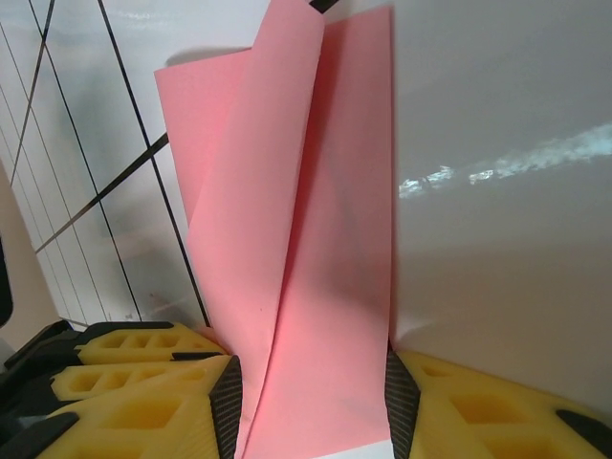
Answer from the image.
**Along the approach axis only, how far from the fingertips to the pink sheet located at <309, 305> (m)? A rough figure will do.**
0.02

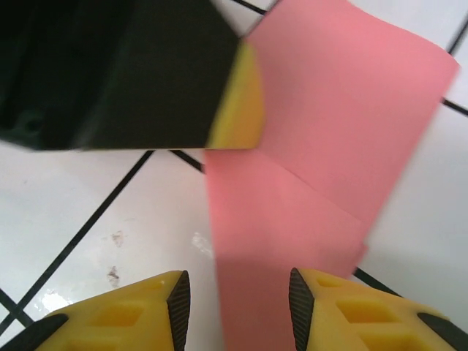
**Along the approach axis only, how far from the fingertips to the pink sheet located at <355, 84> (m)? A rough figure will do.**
0.09

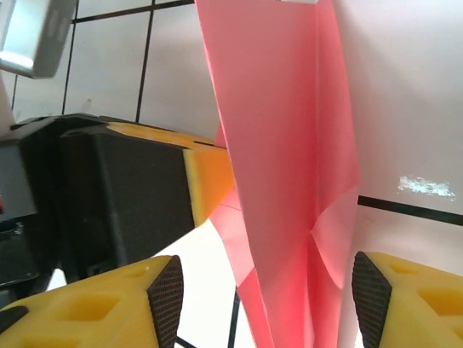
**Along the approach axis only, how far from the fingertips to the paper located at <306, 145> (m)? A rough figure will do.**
0.07

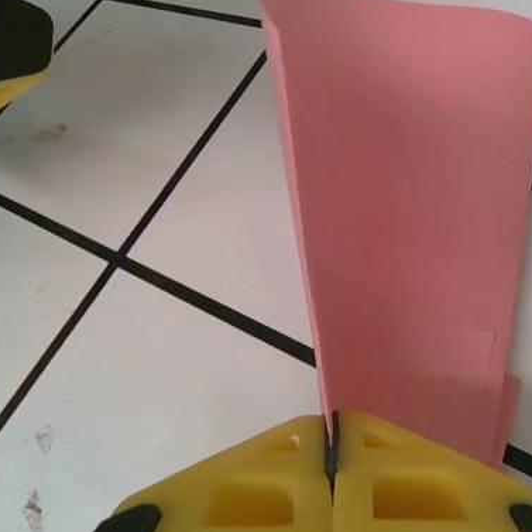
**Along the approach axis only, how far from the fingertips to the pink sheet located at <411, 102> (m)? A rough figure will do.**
0.09

